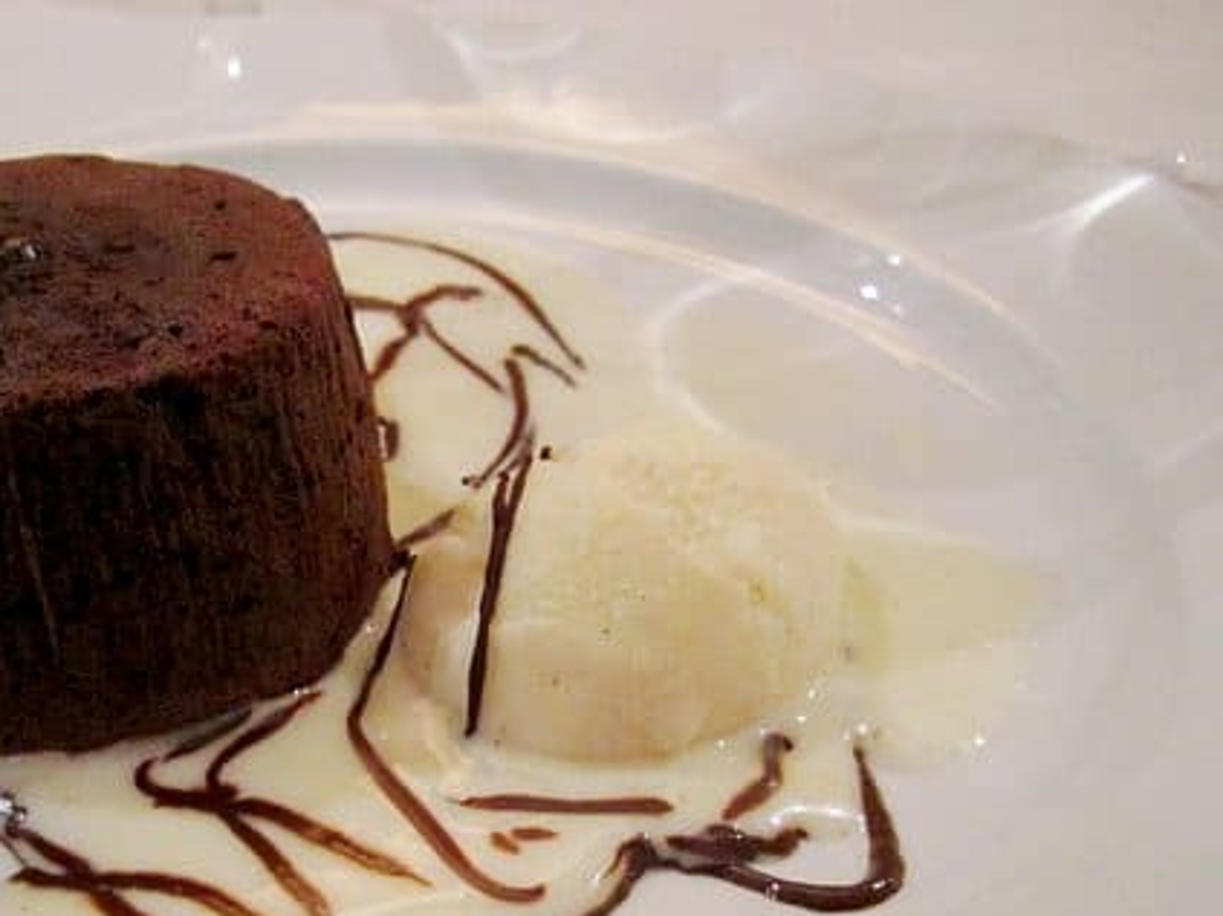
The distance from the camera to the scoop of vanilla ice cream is 29 centimetres.
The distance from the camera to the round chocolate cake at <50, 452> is 27 centimetres.
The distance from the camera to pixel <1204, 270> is 33 centimetres.
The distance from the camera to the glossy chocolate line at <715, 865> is 27 centimetres.
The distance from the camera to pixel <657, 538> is 29 centimetres.
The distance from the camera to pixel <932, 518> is 32 centimetres.
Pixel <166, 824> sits 28 centimetres from the camera.
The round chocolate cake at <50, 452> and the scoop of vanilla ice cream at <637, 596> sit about 7 centimetres from each other.
